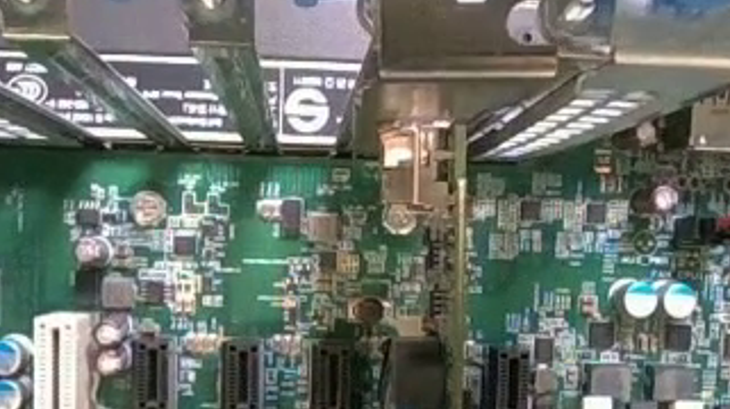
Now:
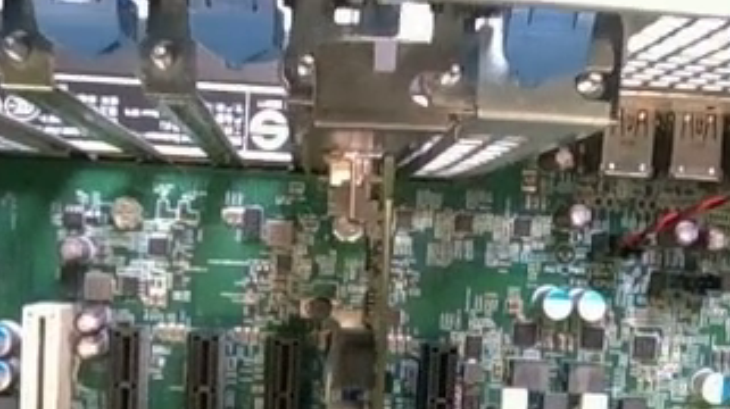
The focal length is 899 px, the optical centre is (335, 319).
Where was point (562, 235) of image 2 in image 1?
[642, 221]
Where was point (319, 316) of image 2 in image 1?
[369, 321]
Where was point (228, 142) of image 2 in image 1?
[266, 119]
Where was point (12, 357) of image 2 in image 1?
[22, 376]
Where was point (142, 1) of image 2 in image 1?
out of view
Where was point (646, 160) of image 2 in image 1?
out of view
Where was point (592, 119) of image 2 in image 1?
out of view
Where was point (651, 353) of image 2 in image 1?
out of view
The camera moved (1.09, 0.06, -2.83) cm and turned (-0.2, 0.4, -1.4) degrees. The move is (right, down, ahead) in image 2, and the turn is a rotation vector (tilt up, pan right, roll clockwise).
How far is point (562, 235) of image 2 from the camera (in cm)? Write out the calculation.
Same point in image 1: (642, 221)
Lens distortion: small
Corrected for the turn = (642, 221) rotated by (0.2, -0.4, 1.4) degrees = (637, 225)
Disparity in x = 637 - 562 = 75 px
Pixels from centre = 637 - 335 = 302 px
Depth = (focal length · move right - pixels from centre · move ahead) / disparity = (899 · 1.09 - 302 · (-2.83)) / 75 = (979.91 - (-854.66)) / 75 = 1834.57 / 75 = 24.5 cm
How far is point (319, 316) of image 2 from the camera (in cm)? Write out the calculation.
Same point in image 1: (369, 321)
Lens distortion: small
Corrected for the turn = (369, 321) rotated by (0.2, -0.4, 1.4) degrees = (363, 319)
Disparity in x = 363 - 319 = 44 px
Pixels from centre = 363 - 335 = 28 px
Depth = (focal length · move right - pixels from centre · move ahead) / disparity = (899 · 1.09 - 28 · (-2.83)) / 44 = (979.91 - (-79.24)) / 44 = 1059.15 / 44 = 24.1 cm
